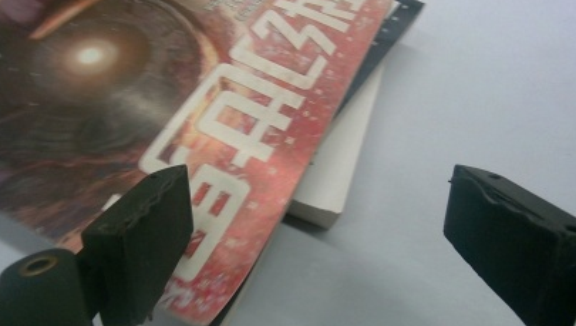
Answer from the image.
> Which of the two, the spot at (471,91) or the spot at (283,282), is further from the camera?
spot at (471,91)
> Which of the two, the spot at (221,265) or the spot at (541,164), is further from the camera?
spot at (541,164)
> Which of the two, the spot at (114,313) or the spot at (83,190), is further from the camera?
spot at (83,190)
